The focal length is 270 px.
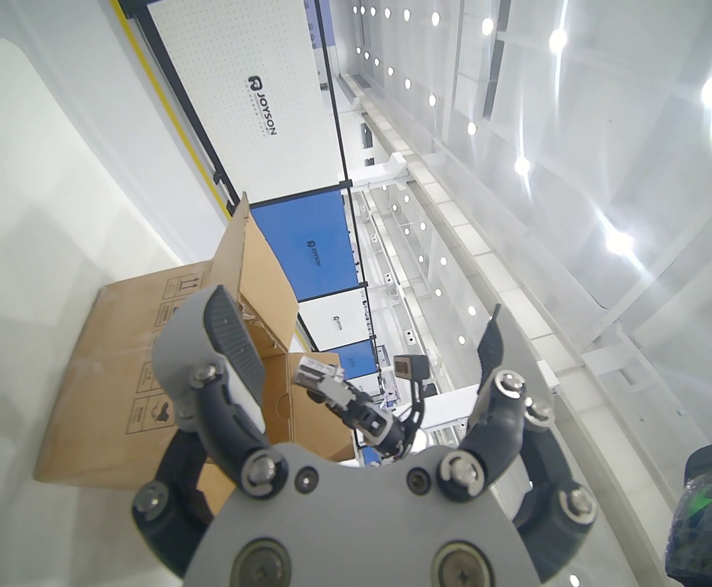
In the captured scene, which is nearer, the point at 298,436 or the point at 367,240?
the point at 298,436

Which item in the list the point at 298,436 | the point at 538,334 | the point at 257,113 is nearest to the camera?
the point at 298,436

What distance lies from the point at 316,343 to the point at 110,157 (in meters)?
3.45

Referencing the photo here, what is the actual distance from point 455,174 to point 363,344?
15.641 feet

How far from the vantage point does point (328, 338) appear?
4.21m

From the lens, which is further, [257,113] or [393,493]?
[257,113]

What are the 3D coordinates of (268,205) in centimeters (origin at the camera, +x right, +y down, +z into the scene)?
(-89.2, -83.4, 249.2)

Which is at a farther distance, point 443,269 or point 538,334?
point 443,269

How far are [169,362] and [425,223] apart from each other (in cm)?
782.3

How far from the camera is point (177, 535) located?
0.06m

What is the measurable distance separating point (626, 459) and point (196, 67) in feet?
23.11

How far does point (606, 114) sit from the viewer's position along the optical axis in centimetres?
331.4

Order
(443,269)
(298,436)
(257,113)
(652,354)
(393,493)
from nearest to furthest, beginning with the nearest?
(393,493), (298,436), (257,113), (652,354), (443,269)

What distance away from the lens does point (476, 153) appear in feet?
18.86

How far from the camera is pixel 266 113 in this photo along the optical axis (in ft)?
6.44

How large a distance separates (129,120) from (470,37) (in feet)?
20.57

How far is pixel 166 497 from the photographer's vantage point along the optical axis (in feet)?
0.21

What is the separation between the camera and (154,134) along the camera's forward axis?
1.53 meters

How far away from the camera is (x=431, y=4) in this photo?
17.326 feet

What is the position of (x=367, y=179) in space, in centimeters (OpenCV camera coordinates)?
(11.6, -314.1, 728.4)

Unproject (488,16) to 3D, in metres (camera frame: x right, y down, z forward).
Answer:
(2.200, -4.897, 4.282)

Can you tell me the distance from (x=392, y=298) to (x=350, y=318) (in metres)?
3.87

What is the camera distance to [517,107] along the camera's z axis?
4.55m
